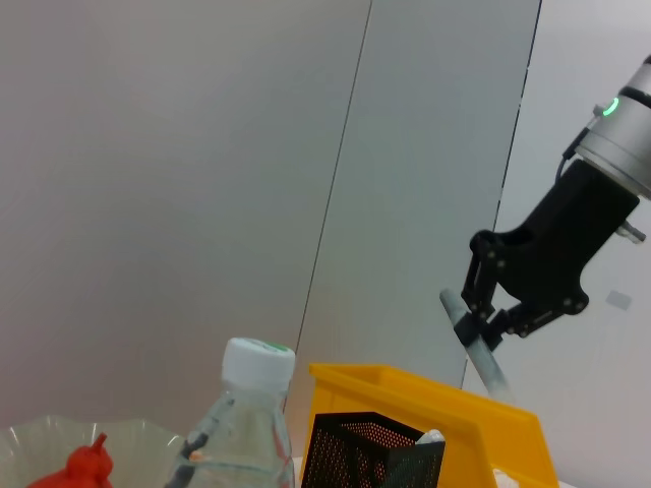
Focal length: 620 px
The spot at pixel (484,53) lies at roughly 890 mm from the camera.
The depth of the spot at pixel (163,388) is 560 mm.
The distance between the camera and the spot at pixel (169,88) comes out to 519 mm.
The spot at pixel (190,346) appears at a camera distance of 576 mm.
The distance between the lens and the spot at pixel (612,297) is 881 mm.
The distance between the camera and the spot at pixel (323,148) comes out to 669 mm.
The camera sees the spot at pixel (140,76) at a depth of 498 mm.
